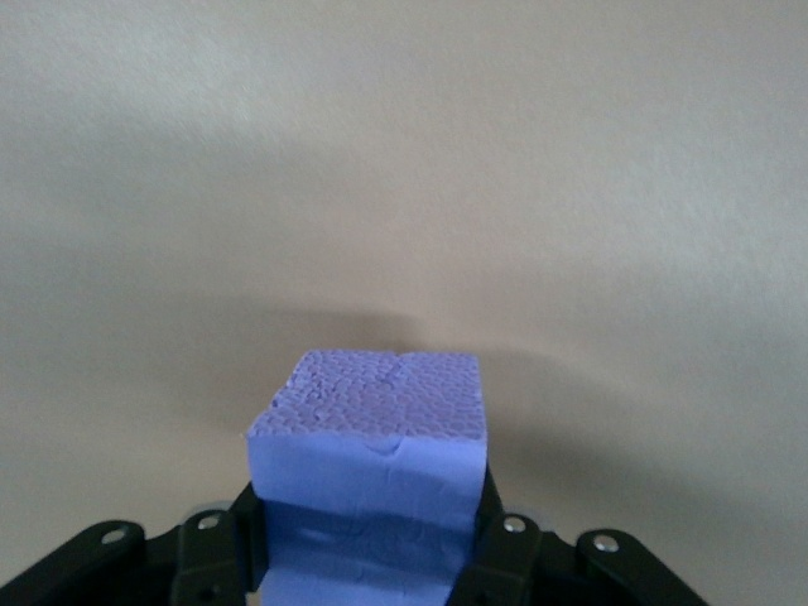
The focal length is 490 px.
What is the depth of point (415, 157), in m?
0.206
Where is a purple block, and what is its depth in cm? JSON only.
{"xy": [366, 448], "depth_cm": 11.7}
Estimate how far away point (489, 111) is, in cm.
20.0
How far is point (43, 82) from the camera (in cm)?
21.0
